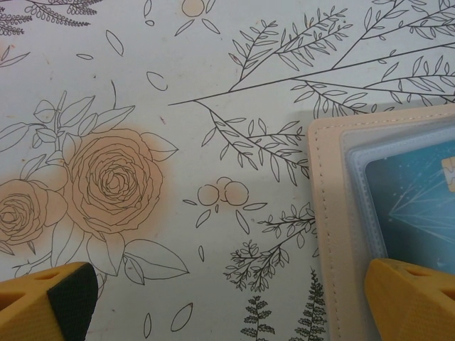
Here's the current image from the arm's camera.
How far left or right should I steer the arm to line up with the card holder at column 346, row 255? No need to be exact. Roughly 4 cm to the right for the card holder at column 346, row 255.
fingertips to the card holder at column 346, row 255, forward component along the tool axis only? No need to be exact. About 1 cm.
